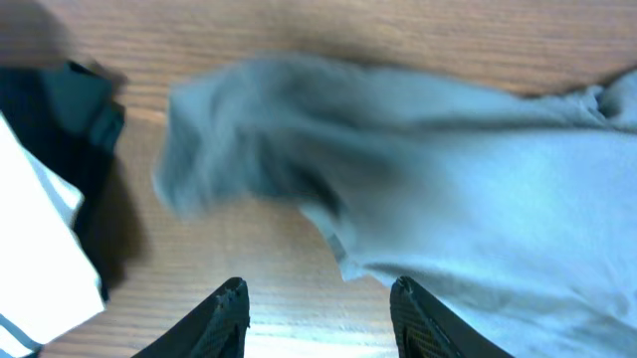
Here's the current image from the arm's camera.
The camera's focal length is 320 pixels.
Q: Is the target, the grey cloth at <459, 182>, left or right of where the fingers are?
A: right
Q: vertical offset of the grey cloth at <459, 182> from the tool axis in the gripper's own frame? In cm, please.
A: 4.7 down
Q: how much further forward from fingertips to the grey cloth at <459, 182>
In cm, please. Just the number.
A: 16.7
